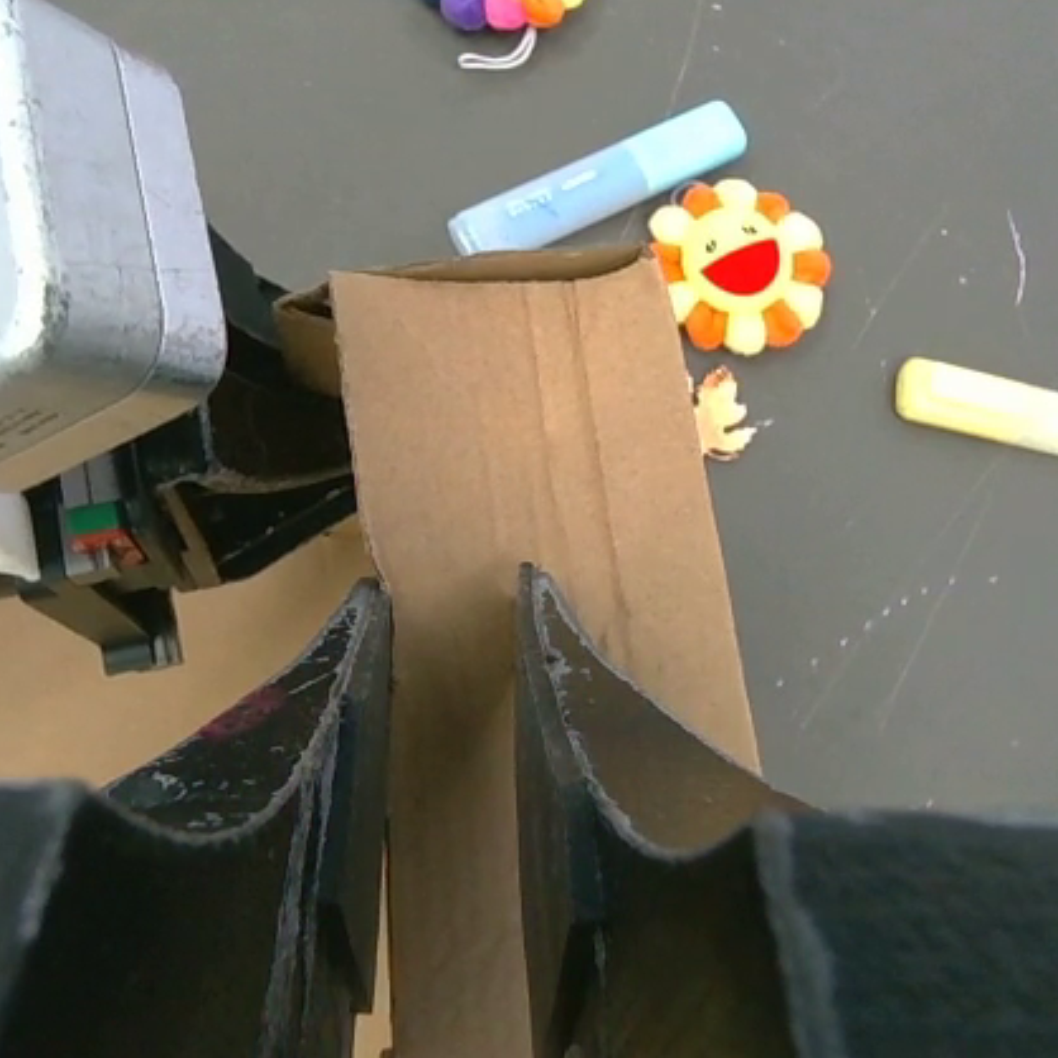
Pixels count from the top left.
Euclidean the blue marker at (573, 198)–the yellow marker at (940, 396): 0.150 m
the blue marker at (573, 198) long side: 0.118 m
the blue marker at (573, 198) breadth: 0.022 m
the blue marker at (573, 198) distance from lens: 0.355 m
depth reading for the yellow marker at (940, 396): 0.355 m
